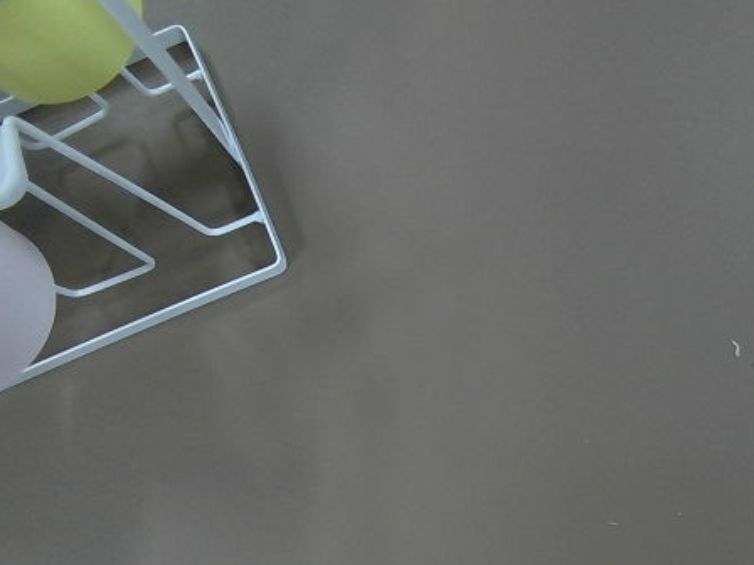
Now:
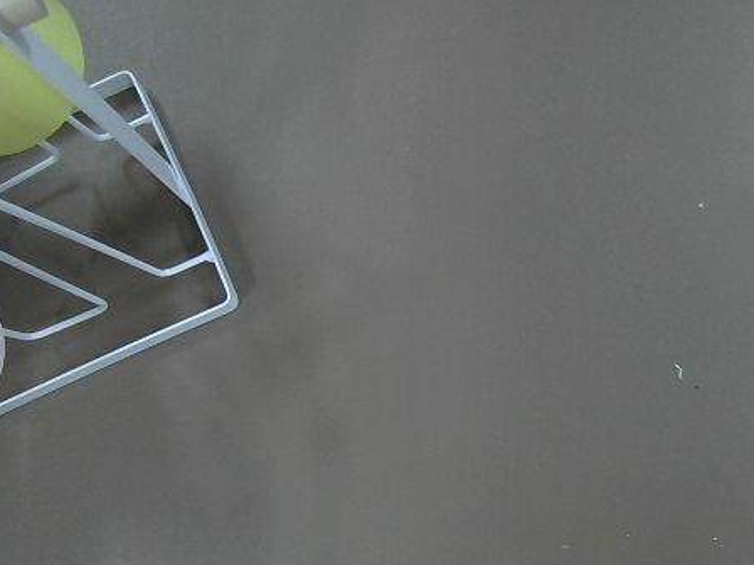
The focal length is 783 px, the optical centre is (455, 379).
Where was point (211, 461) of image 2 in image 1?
[255, 425]
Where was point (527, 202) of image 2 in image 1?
[584, 170]
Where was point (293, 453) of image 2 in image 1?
[339, 419]
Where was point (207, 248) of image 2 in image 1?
[257, 208]
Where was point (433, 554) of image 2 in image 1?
[479, 526]
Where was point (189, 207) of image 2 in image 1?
[240, 166]
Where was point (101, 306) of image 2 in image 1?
[149, 264]
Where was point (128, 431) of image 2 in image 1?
[173, 392]
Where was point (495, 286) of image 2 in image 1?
[549, 256]
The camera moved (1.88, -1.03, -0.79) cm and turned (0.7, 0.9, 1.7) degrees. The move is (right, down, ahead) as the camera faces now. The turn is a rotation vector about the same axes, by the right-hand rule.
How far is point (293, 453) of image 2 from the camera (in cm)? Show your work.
Match in image 1: (339, 419)
Lens distortion: small
Corrected for the turn = (339, 419) rotated by (-0.7, -0.9, -1.7) degrees = (328, 432)
Disparity in x = 328 − 293 = 35 px
Pixels from centre = 328 − 455 = -127 px
Depth = (focal length × move right − pixels from centre × move ahead) ÷ disparity = (783 × 1.88 − (-127) × (-0.79)) ÷ 35 = (1472.04 − 100.33) ÷ 35 = 1371.71 ÷ 35 = 39.2 cm
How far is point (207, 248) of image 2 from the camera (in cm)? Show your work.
Match in image 1: (257, 208)
Lens distortion: small
Corrected for the turn = (257, 208) rotated by (-0.7, -0.9, -1.7) degrees = (240, 223)
Disparity in x = 240 − 207 = 33 px
Pixels from centre = 240 − 455 = -215 px
Depth = (focal length × move right − pixels from centre × move ahead) ÷ disparity = (783 × 1.88 − (-215) × (-0.79)) ÷ 33 = (1472.04 − 169.85) ÷ 33 = 1302.19 ÷ 33 = 39.5 cm
